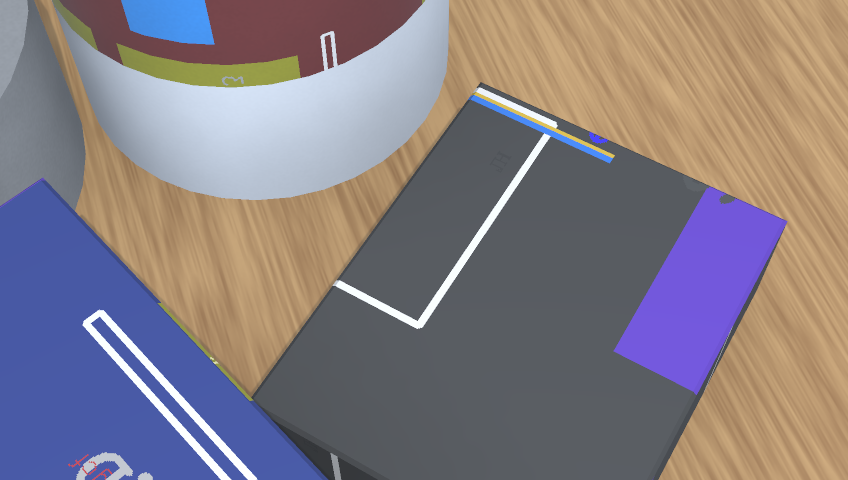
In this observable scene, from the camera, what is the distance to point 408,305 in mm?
232

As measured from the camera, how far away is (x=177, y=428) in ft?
0.615

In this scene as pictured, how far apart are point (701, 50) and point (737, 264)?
83mm

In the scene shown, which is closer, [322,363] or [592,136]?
[322,363]

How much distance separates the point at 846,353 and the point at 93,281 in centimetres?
15.3

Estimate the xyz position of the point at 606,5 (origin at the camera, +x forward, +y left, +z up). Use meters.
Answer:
(0.310, -0.045, 0.058)

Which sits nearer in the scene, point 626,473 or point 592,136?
point 626,473

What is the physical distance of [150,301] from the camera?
199mm

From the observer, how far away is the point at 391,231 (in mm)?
241

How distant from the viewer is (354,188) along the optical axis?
0.281 m

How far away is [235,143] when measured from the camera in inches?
10.31

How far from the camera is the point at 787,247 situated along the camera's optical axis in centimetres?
27.2

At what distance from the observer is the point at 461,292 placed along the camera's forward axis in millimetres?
234

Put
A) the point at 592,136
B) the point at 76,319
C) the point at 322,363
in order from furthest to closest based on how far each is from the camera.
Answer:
the point at 592,136 > the point at 322,363 > the point at 76,319

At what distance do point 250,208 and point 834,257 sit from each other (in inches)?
5.07

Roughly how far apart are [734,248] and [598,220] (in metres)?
0.026

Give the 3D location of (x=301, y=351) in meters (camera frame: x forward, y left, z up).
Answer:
(0.227, 0.022, -0.020)

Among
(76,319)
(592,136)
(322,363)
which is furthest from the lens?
(592,136)

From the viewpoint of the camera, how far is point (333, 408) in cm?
22.1

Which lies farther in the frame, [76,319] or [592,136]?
[592,136]

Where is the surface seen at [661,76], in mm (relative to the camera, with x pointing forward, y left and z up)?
(298, -57, 39)

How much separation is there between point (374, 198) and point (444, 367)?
65mm

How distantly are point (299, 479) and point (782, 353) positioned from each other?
0.120m
